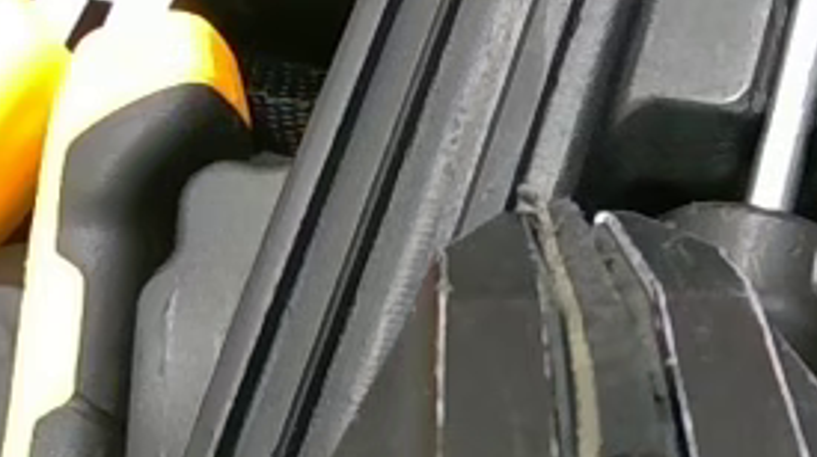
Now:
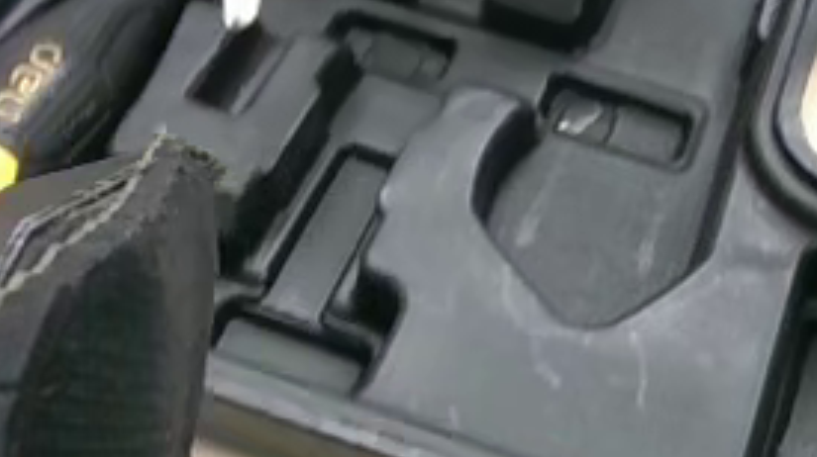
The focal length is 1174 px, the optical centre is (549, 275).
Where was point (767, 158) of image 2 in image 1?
out of view
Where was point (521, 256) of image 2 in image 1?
out of view
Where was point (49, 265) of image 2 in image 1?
moved
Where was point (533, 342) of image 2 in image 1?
out of view
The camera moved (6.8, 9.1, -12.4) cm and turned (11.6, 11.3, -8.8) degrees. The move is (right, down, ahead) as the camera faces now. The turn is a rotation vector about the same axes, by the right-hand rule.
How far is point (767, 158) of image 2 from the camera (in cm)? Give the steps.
In image 1: out of view, so can't triangulate
Depth by eye ≈ 20.0 cm
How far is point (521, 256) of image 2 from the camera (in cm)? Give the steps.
In image 1: out of view, so can't triangulate
Depth by eye ≈ 20.6 cm
